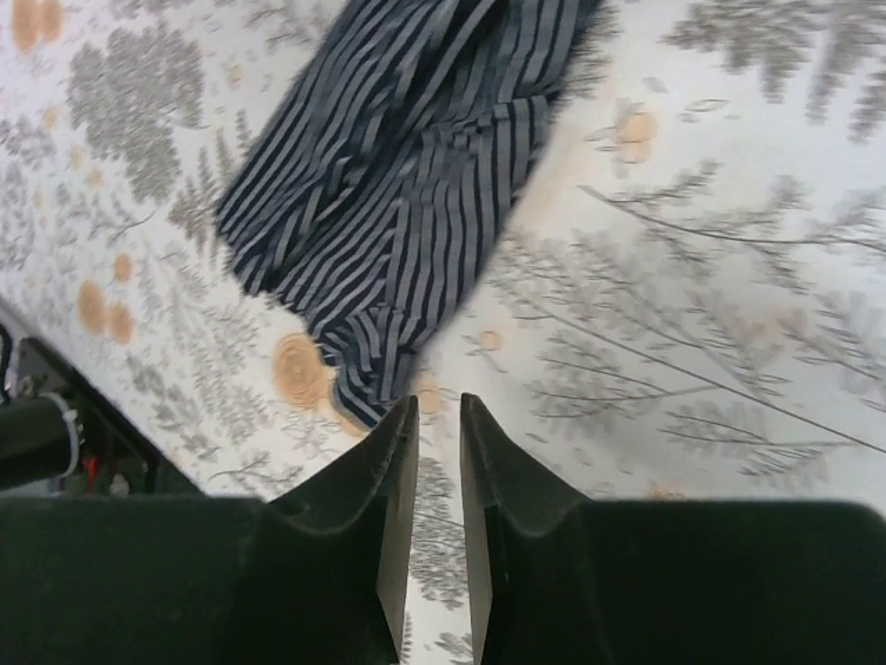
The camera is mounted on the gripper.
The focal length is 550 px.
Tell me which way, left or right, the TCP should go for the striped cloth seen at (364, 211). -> Left
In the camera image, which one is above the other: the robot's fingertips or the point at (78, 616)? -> The robot's fingertips
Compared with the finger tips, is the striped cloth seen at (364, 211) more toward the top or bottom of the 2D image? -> Top
